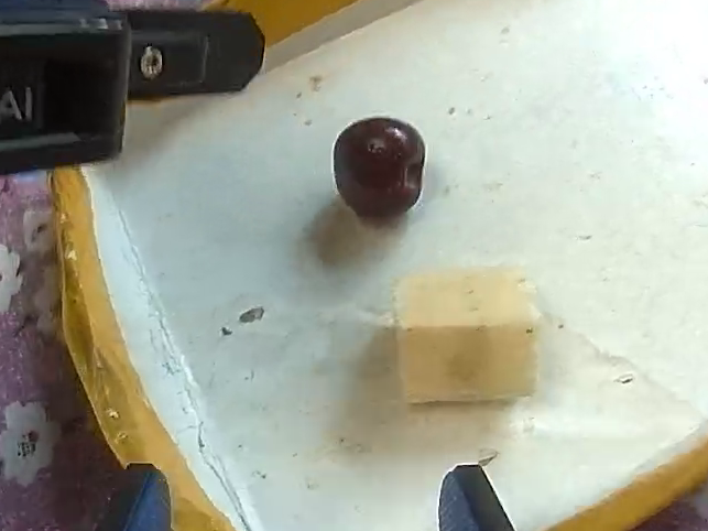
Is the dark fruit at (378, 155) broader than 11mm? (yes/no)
yes
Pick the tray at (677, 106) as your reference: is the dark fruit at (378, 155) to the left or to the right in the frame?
left
